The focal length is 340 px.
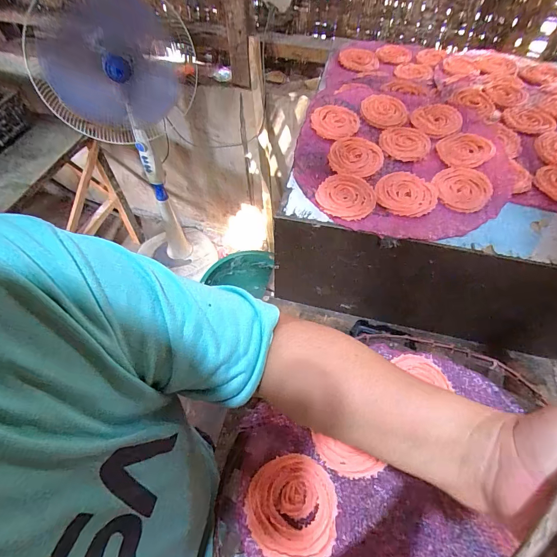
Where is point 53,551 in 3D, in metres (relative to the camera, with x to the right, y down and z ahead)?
(-0.128, 0.155, 0.192)

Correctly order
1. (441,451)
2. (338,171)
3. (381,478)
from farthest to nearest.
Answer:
1. (338,171)
2. (381,478)
3. (441,451)

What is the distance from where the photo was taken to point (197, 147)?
1.325m

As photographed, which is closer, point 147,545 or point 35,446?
point 35,446

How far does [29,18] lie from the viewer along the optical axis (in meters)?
1.120

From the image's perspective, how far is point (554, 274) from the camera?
1.477 feet

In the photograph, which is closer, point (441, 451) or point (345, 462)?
point (441, 451)

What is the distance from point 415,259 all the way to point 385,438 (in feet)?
1.057

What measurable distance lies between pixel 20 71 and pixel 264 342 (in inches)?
61.32

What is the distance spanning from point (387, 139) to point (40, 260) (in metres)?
0.539

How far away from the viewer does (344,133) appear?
1.864 feet

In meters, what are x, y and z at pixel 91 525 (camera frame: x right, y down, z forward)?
(-0.116, 0.152, 0.209)

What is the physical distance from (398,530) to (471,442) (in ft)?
0.609

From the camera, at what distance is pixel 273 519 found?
308 millimetres

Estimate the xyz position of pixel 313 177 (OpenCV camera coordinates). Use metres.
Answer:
(0.054, -0.158, 0.525)

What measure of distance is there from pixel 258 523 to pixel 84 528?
0.156 m

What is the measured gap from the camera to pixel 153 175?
1242mm

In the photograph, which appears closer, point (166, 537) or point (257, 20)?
point (166, 537)

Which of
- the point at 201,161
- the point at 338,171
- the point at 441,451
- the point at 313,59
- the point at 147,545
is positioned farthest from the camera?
the point at 201,161

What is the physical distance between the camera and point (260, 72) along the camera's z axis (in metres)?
1.030

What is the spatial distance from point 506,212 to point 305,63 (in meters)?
0.870

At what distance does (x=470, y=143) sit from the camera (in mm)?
551

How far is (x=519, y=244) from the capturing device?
460mm
